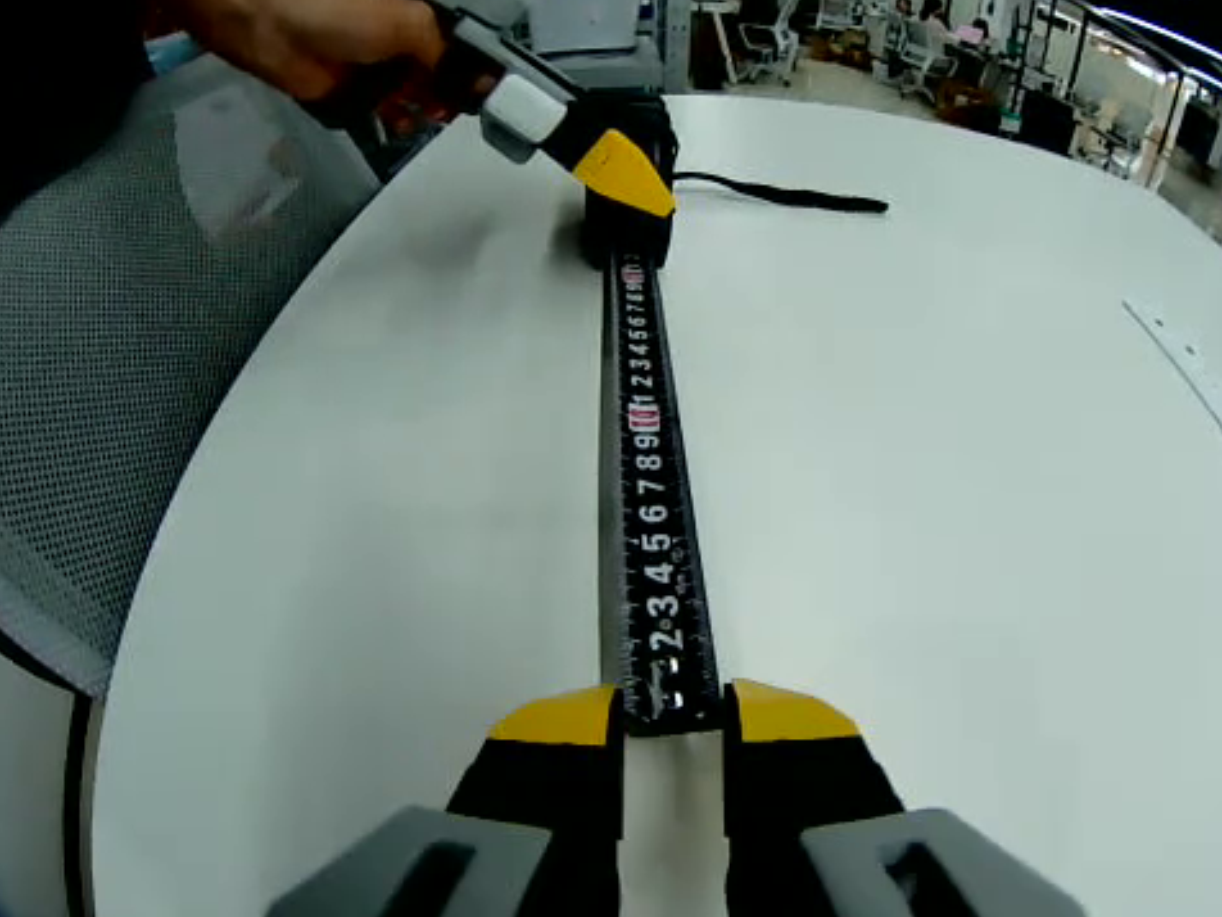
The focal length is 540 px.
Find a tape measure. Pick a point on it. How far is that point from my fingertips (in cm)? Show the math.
Where the fingertips would meet: pixel (696, 678), depth ≈ 12.5 cm
Tape measure: pixel (655, 604), depth ≈ 13.2 cm
Forward = object depth − fingertip depth = 13.2 − 12.5 = 0.7 cm
Right of the fingertips ≈ -1.0 cm
Down from the fingertips ≈ -1.8 cm
Straight-line distance = √(forward² + right² + down²) = √(0.7² + (-1.0)² + (-1.8)²) = 2.2 cm
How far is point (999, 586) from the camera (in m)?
0.154
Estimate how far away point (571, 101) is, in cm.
20.7
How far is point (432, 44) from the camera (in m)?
0.186
